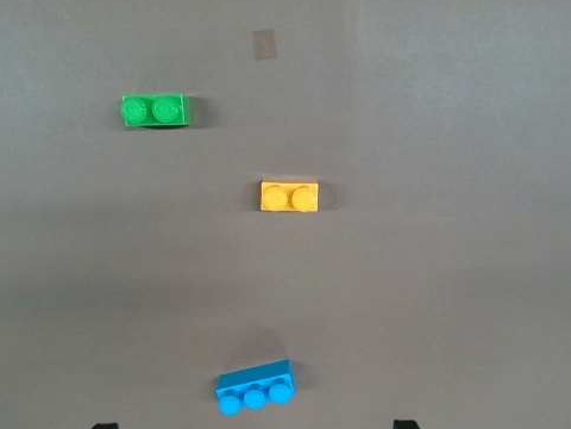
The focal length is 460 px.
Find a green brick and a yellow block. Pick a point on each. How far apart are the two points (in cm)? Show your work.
Green brick: pixel (156, 110), depth ≈ 46.5 cm
Yellow block: pixel (290, 197), depth ≈ 50.6 cm
Difference across the image ≈ 16.0 cm
Depth difference = 50.6 - 46.5 = 4.1 cm
Distance = √(difference across the image² + depth difference²) = √(16.0² + 4.1²) = 16.5 cm
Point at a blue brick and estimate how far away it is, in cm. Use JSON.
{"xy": [257, 386], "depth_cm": 56.8}
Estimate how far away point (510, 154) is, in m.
0.535
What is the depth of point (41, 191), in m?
0.537
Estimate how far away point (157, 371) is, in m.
0.603
